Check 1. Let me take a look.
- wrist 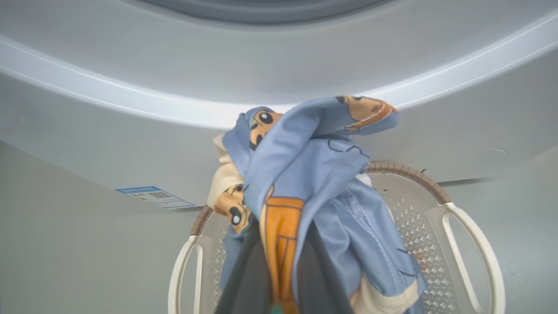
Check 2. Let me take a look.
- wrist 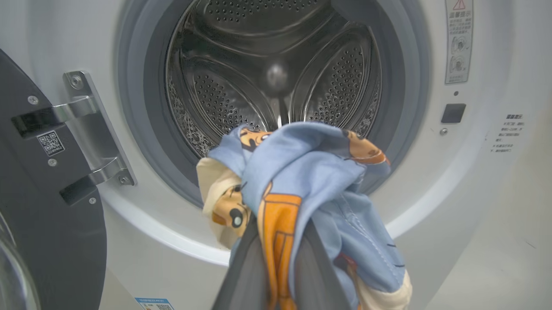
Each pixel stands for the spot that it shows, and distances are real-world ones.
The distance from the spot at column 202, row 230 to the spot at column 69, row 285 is 159 millimeters.
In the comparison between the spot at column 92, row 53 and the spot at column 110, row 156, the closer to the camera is the spot at column 92, row 53.
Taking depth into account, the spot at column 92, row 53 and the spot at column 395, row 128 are 336 millimeters apart.
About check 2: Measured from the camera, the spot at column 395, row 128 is 251 millimeters away.
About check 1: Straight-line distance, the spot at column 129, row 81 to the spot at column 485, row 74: 275 millimeters.
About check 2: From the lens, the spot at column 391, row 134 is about 257 millimeters away.
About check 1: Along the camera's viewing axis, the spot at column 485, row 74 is 155 millimeters out.
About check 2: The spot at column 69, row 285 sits 208 millimeters from the camera.
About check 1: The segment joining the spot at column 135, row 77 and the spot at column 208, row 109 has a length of 58 millimeters.
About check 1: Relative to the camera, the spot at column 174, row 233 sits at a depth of 371 millimeters.
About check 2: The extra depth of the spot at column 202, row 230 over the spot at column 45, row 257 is 141 millimeters.
